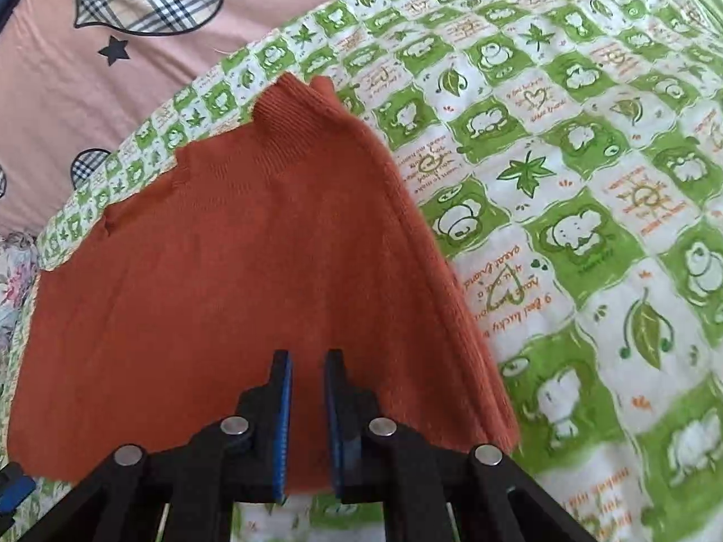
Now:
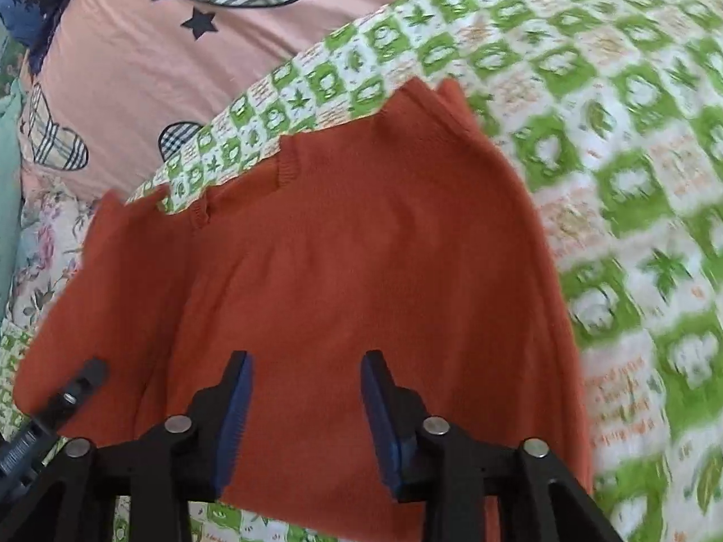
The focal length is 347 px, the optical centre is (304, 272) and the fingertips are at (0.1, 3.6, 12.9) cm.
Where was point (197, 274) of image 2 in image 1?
[98, 283]
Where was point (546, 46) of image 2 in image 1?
[411, 38]
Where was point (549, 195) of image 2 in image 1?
[409, 149]
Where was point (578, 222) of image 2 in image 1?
[437, 162]
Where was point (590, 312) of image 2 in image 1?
[456, 225]
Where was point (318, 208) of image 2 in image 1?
[204, 204]
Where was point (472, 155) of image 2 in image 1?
[336, 128]
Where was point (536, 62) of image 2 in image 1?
[400, 52]
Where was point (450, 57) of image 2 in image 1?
[328, 64]
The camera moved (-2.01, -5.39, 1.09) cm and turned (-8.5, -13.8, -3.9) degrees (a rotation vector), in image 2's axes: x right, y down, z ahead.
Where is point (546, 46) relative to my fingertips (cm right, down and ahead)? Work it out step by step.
In image 1: (411, 38)
Lens distortion: too large to triangulate
Depth ≈ 15.7 cm
Right of the camera ≈ 16.9 cm
Down from the camera ≈ -15.8 cm
Offset = (right, down, depth) - fingertips = (16.9, -15.8, 15.7) - (0.1, 3.6, 12.9) = (16.8, -19.4, 2.8) cm
Between the fingers? no
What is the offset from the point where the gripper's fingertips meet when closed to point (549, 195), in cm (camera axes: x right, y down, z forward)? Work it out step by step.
In image 1: (409, 149)
Lens distortion: significant, but it mostly cancels in the depth
Corrected for the turn = (409, 149) rotated by (8.5, 13.8, 3.9) degrees = (534, 80)
Parallax in y = 80 - 195 = -115 px
Pixels from centre = 80 - 272 = -192 px
Depth = (focal length × move down - pixels from centre × move ahead) / parallax = (347 × (-5.39) - (-192) × 1.09) / (-115) = (-1870.33 - (-209.28)) / (-115) = -1661.05 / (-115) = 14.4 cm
Right of the camera ≈ 12.8 cm
Down from the camera ≈ -4.0 cm
Offset = (right, down, depth) - fingertips = (12.8, -4.0, 14.4) - (0.1, 3.6, 12.9) = (12.7, -7.6, 1.5) cm
Between the fingers? no
